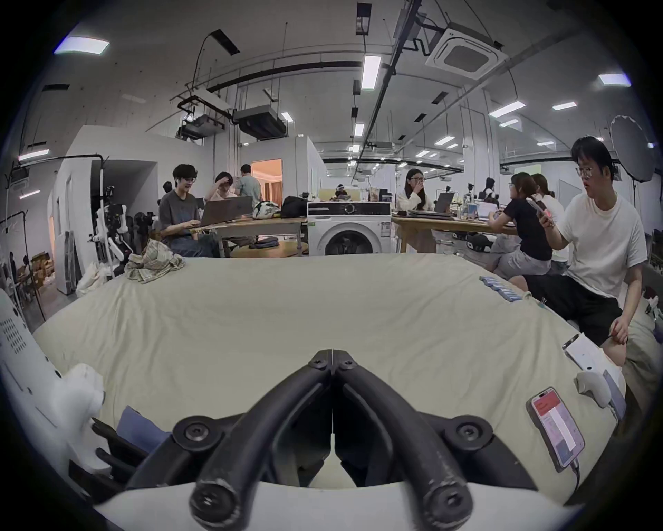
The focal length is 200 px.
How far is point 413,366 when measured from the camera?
0.294 meters

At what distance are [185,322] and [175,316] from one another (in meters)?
0.059

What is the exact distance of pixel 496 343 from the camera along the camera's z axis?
12.09 inches

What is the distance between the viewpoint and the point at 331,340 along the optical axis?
37.3 cm

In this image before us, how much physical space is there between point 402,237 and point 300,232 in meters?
0.772

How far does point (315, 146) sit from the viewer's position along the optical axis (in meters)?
7.093

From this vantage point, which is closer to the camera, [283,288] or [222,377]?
[222,377]

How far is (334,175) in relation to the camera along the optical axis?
24.259 feet

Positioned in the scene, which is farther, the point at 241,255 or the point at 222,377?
the point at 241,255

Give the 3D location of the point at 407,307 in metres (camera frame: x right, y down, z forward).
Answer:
(0.200, 0.109, 0.484)

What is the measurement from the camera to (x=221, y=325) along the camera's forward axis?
16.01 inches

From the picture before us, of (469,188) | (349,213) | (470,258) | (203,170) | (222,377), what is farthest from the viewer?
(203,170)

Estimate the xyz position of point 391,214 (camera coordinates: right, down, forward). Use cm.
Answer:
(43.0, -36.3, 132.7)

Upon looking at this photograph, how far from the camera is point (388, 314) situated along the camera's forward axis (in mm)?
458

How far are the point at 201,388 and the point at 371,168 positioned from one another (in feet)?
27.363

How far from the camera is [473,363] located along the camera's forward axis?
0.272 metres

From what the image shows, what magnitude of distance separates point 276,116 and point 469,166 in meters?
6.031

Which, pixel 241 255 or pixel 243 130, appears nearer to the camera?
pixel 241 255

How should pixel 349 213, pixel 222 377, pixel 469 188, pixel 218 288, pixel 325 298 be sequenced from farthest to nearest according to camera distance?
pixel 469 188 → pixel 349 213 → pixel 218 288 → pixel 325 298 → pixel 222 377

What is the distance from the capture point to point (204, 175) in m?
4.788

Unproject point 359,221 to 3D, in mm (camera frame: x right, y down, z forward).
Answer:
(193, -302, 1306)

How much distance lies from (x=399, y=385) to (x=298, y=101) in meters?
8.174

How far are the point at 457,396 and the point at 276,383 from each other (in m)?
0.285
